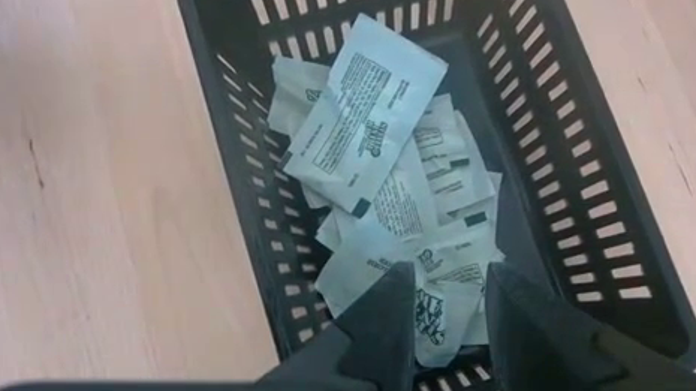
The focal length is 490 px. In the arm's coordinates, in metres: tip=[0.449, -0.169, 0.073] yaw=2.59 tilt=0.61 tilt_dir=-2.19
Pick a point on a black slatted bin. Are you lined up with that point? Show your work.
Black slatted bin: at (472, 0)
Where the gripper would land, going straight down: (420, 314)
Error right in the picture ~ 0.019 m
Error up in the picture ~ 0.116 m
Picture right, in the arm's axes = (cos(yaw), sin(yaw)) = (cos(2.59), sin(2.59)) = (-0.852, 0.524)
Picture up, in the arm's axes = (-sin(yaw), cos(yaw)) = (-0.524, -0.852)
Move = error right * picture right + error up * picture up = 0.019 * (-0.852, 0.524) + 0.116 * (-0.524, -0.852) = (-0.077, -0.089) m
Goal = tip + move = (0.449, -0.169) + (-0.077, -0.089) = (0.372, -0.258) m
Distance to move = sqrt((-0.077)**2 + (-0.089)**2) = 0.118 m
Lined up (within 0.02 m)? 0.118 >= 0.02, so no
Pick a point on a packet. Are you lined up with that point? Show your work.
Packet: at (349, 141)
Where the gripper would land, going straight down: (420, 314)
Error right in the picture ~ -0.027 m
Error up in the picture ~ 0.059 m
Picture right, in the arm's axes = (cos(yaw), sin(yaw)) = (cos(2.59), sin(2.59)) = (-0.852, 0.524)
Picture up, in the arm's axes = (-sin(yaw), cos(yaw)) = (-0.524, -0.852)
Move = error right * picture right + error up * picture up = -0.027 * (-0.852, 0.524) + 0.059 * (-0.524, -0.852) = (-0.008, -0.064) m
Goal = tip + move = (0.449, -0.169) + (-0.008, -0.064) = (0.441, -0.233) m
Distance to move = sqrt((-0.008)**2 + (-0.064)**2) = 0.064 m
Lined up (within 0.02 m)? 0.064 >= 0.02, so no
